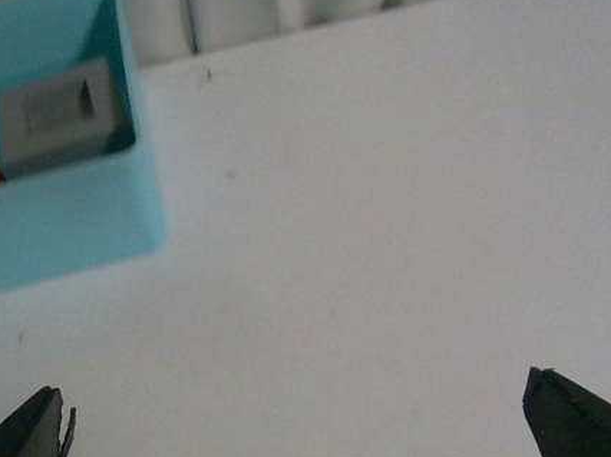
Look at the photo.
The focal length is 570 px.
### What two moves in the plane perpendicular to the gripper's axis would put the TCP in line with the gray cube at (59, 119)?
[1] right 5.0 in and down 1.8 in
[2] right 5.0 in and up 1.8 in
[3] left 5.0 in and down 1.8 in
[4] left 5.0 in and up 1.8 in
3

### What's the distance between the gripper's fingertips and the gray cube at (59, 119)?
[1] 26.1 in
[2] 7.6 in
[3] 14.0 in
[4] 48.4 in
3

